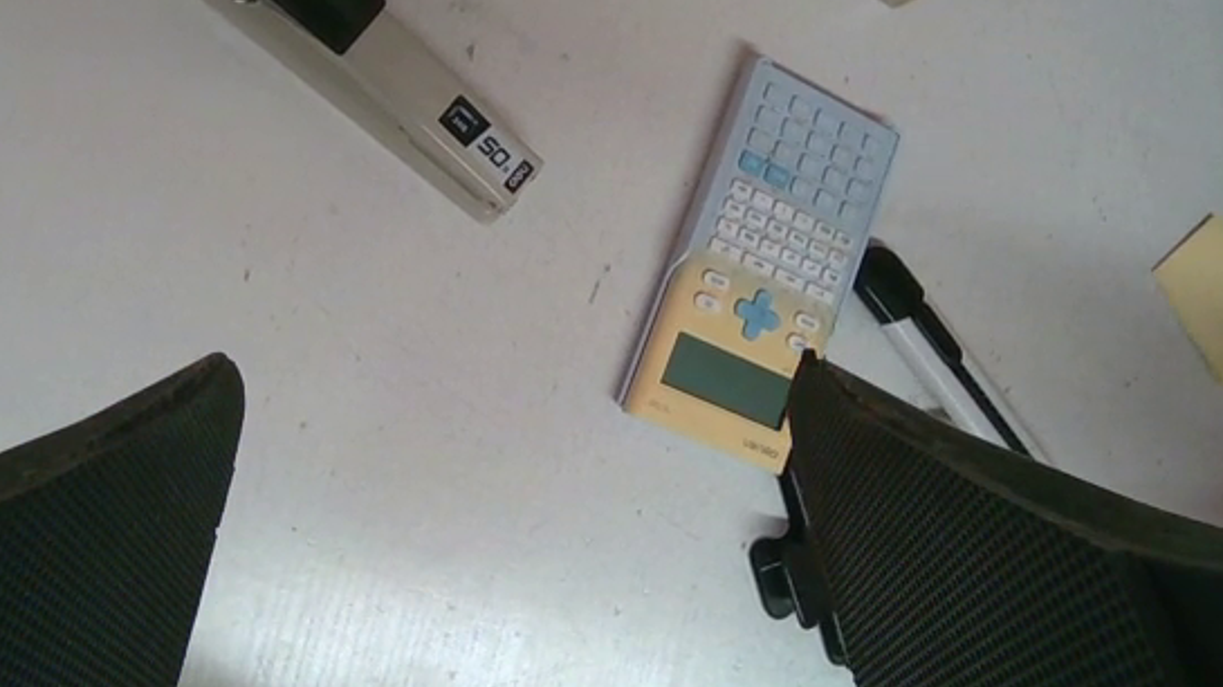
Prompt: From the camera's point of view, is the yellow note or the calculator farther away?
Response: yellow note

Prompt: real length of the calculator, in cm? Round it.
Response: 16

